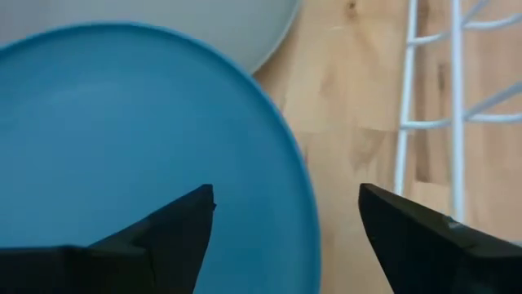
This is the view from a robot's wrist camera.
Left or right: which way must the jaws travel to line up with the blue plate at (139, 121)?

left

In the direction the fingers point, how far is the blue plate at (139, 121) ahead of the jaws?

approx. 7 centimetres

